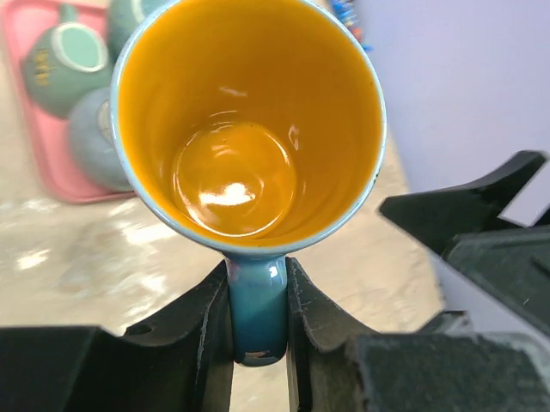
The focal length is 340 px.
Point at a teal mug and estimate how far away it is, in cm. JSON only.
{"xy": [249, 143], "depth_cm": 15.4}
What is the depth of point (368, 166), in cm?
11.0
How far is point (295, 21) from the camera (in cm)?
11.5
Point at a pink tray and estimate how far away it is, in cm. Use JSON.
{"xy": [26, 17], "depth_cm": 33.9}
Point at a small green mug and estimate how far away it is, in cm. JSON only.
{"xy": [67, 63], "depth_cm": 29.7}
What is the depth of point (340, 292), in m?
0.52
